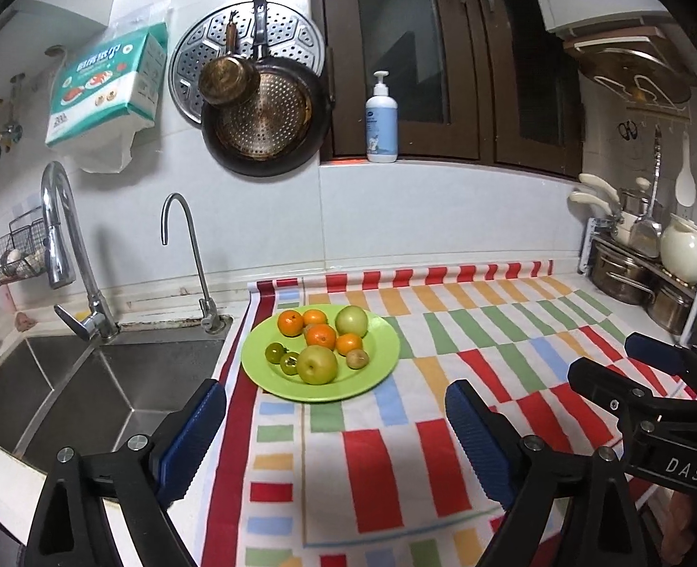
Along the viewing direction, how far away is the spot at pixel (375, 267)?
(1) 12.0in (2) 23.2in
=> 2
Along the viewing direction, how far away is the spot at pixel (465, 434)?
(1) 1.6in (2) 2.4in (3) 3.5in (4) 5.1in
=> 3
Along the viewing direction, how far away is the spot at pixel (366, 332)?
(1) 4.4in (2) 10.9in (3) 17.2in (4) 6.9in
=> 3
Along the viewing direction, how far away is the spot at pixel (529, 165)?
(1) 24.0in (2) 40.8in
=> 1
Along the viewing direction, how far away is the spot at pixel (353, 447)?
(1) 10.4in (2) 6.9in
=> 1
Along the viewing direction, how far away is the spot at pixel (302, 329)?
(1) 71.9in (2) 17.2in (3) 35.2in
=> 2
